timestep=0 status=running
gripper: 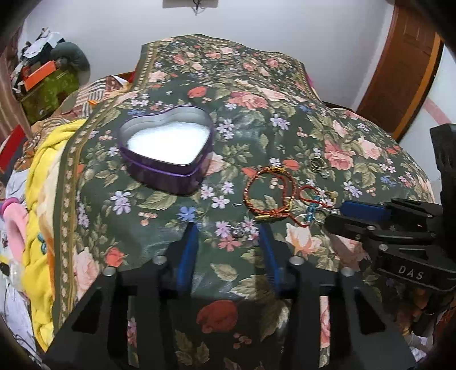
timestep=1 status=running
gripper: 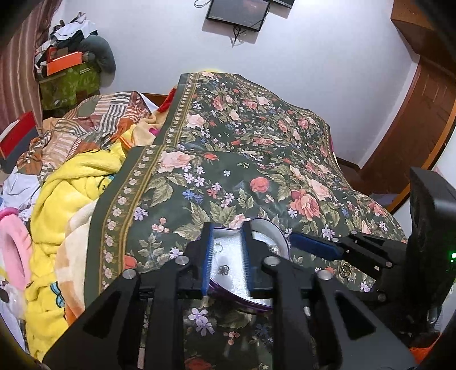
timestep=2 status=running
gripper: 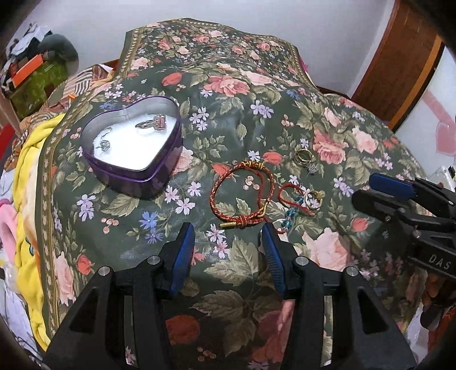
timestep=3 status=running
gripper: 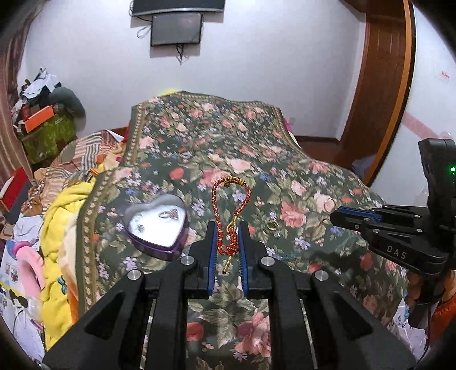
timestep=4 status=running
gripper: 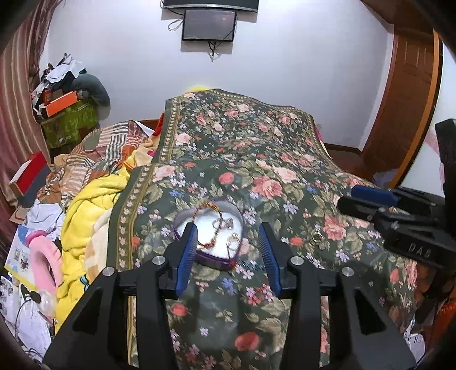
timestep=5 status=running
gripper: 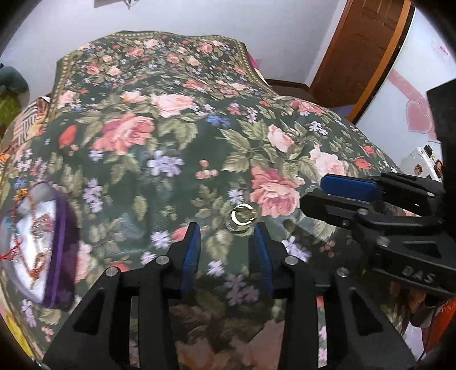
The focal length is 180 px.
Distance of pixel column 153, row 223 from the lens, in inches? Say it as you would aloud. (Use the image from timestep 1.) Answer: seven inches
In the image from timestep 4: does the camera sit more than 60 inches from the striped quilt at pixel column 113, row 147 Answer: no
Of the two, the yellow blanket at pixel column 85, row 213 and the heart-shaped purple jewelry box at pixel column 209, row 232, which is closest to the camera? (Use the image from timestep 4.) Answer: the heart-shaped purple jewelry box
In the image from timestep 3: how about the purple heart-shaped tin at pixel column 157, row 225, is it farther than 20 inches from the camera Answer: no
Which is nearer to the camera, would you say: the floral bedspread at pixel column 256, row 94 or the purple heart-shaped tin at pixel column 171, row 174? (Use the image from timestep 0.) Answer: the purple heart-shaped tin
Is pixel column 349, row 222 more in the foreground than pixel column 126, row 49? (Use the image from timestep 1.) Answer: yes
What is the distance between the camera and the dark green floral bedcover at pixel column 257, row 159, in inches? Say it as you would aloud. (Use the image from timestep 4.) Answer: fifteen inches
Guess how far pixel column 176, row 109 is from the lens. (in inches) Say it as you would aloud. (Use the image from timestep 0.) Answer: seven inches
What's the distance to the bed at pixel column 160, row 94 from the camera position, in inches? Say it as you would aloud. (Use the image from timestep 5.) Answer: eight inches
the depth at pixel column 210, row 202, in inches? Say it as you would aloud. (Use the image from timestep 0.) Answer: six inches
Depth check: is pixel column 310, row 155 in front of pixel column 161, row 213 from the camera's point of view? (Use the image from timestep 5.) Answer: no
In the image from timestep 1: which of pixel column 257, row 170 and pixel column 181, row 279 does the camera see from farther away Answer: pixel column 257, row 170
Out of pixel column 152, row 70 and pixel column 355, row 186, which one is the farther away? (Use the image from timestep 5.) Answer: pixel column 152, row 70
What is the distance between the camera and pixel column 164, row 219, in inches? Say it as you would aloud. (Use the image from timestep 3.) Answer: nine inches
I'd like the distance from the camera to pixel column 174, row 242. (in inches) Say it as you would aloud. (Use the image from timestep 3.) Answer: eight inches
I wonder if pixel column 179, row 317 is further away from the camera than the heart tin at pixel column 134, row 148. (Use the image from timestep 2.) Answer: no
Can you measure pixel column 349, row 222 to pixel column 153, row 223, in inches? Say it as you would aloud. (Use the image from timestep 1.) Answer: twelve inches
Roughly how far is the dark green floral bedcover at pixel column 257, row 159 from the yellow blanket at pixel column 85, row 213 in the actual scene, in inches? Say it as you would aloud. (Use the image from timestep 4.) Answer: sixteen inches
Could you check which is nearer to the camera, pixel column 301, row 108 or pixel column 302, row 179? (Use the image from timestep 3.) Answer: pixel column 302, row 179
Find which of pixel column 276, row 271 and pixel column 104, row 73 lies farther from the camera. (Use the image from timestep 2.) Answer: pixel column 104, row 73
